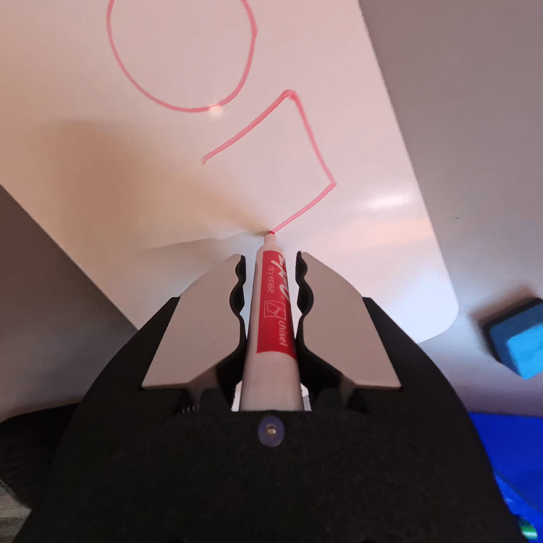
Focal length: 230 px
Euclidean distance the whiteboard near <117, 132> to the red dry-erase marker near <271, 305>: 14.1cm.
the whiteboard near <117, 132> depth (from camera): 13.5cm.
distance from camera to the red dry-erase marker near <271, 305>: 8.7cm.
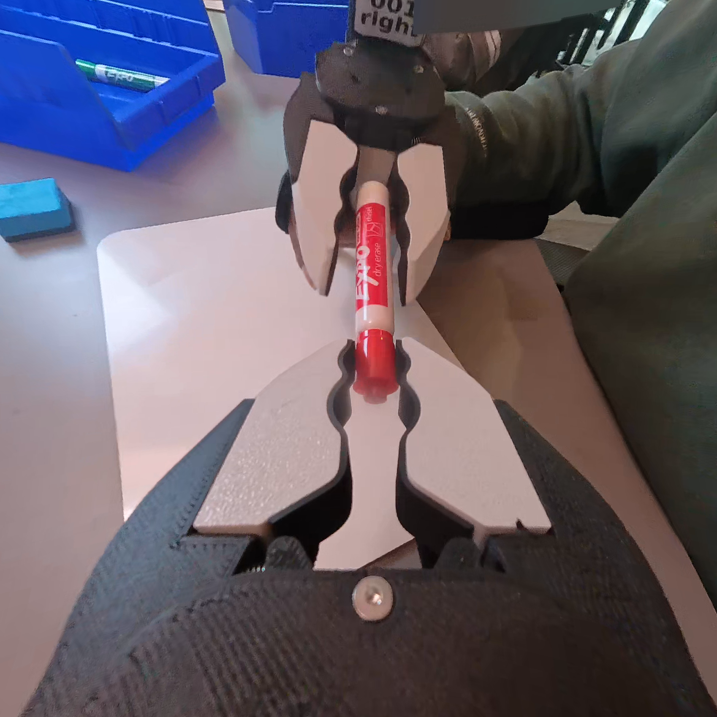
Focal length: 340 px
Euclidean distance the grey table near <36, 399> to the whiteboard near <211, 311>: 11.7cm.
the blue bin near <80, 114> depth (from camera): 32.1cm.
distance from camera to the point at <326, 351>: 11.7cm.
